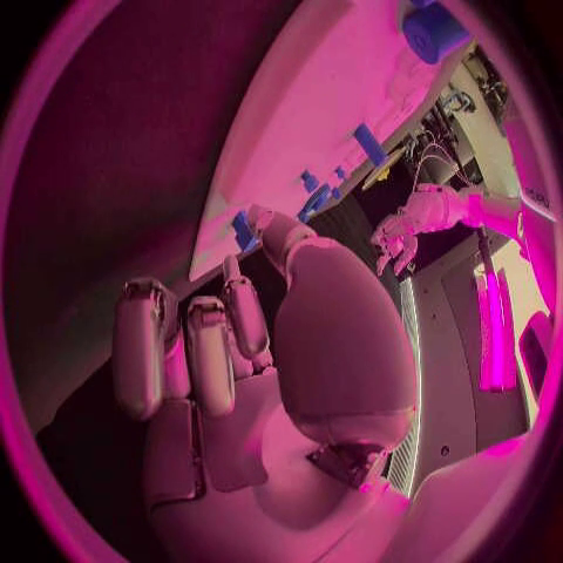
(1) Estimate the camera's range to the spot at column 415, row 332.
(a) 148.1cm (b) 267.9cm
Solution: a
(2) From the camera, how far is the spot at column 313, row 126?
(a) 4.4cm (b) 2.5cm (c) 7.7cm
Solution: c
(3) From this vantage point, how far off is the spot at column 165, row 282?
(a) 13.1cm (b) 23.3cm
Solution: a
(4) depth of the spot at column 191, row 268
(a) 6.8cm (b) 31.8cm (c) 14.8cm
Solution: c
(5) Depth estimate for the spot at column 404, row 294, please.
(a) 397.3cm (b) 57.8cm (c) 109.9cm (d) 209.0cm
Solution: d
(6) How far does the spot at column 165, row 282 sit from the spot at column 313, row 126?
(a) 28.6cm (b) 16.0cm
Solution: b
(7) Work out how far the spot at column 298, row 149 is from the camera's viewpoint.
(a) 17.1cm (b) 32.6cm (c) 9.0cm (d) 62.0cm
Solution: c
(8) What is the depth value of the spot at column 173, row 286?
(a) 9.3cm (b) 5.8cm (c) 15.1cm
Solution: c
